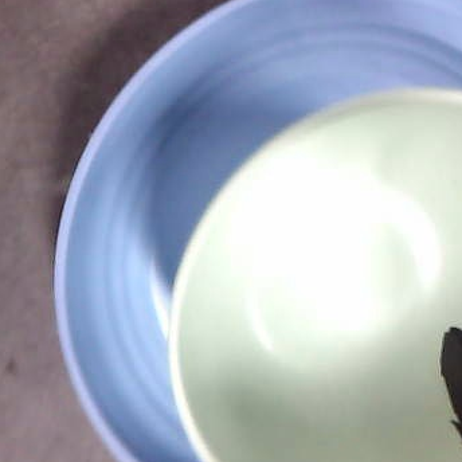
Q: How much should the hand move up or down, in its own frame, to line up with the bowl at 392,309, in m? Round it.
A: 0.04 meters down
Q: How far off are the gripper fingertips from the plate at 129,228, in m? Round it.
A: 0.09 meters
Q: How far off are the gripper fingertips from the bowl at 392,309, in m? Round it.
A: 0.12 meters
